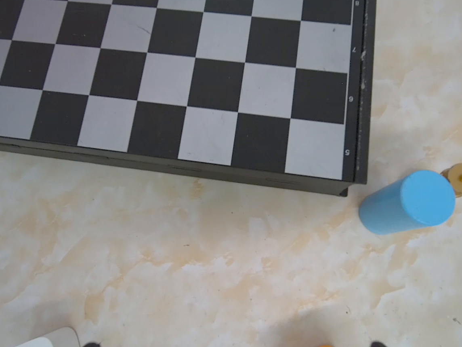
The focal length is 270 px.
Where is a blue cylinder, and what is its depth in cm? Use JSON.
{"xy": [412, 204], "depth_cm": 14.7}
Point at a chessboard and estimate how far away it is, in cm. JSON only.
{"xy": [197, 72], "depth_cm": 19.2}
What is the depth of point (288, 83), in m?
0.187
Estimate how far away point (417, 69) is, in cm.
22.3
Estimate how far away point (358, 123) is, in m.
0.178
